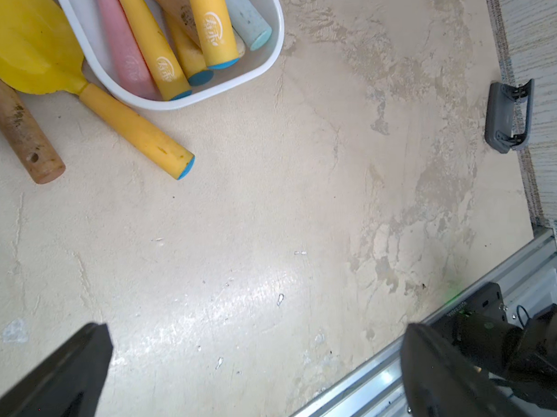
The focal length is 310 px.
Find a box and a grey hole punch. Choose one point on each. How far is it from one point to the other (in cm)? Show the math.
Box: at (274, 39), depth ≈ 26.1 cm
Grey hole punch: at (507, 116), depth ≈ 50.7 cm
Gap across the image ≈ 40.0 cm
Depth gap = 50.7 - 26.1 = 24.6 cm
Total distance = √(gap across the image² + depth gap²) = √(40.0² + 24.6²) = 47.0 cm
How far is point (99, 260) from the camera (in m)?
0.251
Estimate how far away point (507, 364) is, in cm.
35.3
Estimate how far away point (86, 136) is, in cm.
25.4
